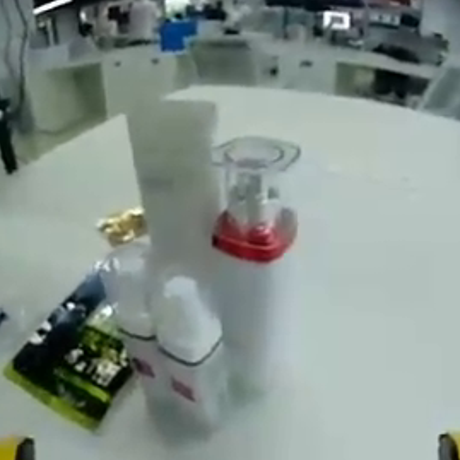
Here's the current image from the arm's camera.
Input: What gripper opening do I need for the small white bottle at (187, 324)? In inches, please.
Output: 1.3 in, roughly.
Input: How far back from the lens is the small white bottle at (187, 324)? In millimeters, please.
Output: Close to 167 mm.
